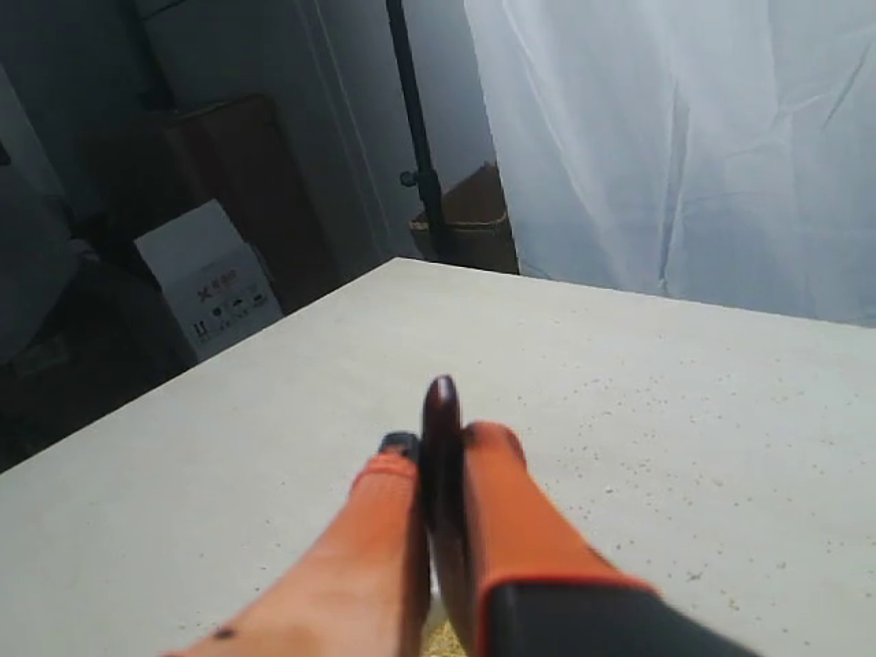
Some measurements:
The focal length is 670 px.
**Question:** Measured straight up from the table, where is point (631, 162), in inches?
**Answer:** 2.6 inches

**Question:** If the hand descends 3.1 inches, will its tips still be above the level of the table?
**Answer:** yep

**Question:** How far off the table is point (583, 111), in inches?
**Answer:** 4.6 inches

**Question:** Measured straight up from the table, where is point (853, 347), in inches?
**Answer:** 0.0 inches

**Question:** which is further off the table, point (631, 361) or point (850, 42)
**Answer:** point (850, 42)

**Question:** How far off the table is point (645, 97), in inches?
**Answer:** 4.9 inches

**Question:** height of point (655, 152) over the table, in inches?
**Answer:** 2.9 inches

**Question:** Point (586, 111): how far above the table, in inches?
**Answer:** 4.6 inches

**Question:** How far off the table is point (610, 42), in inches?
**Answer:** 6.9 inches

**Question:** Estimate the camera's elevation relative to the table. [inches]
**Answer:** 9.9 inches

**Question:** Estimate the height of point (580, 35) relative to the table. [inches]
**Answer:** 7.3 inches

